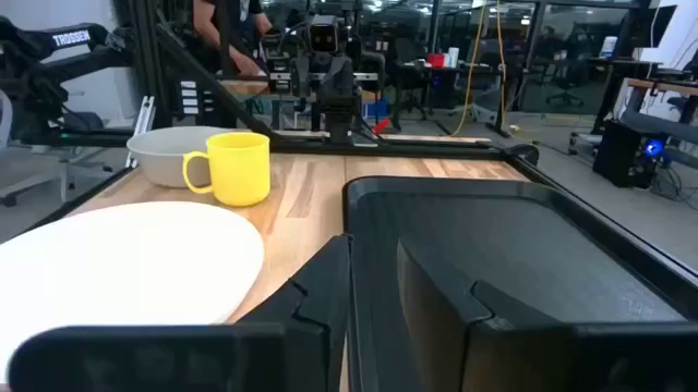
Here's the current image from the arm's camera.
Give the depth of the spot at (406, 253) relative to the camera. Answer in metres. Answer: approx. 0.093 metres
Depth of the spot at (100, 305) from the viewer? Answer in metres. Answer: approx. 0.312 metres
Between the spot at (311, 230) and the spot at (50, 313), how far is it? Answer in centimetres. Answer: approx. 26.3 centimetres
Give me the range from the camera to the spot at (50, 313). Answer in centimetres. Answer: approx. 30.1 centimetres
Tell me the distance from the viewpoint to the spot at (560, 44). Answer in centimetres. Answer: approx. 391.5 centimetres
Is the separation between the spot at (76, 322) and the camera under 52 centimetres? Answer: yes
